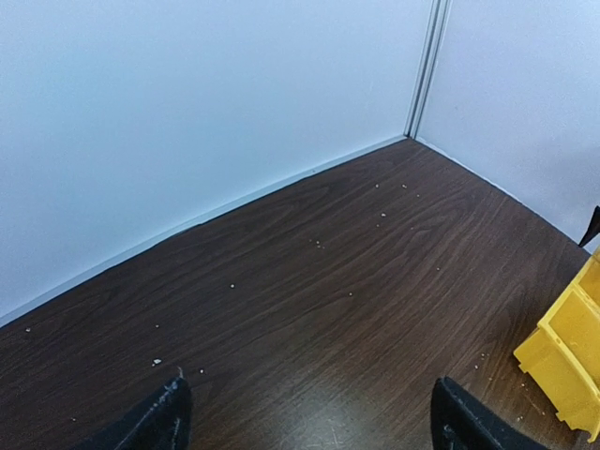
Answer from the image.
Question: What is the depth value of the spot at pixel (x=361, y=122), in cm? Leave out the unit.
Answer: 66.1

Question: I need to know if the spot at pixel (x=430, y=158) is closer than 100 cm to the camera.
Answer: yes

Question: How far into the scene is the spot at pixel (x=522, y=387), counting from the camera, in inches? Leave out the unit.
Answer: 12.0

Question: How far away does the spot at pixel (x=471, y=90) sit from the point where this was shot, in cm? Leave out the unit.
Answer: 64.5

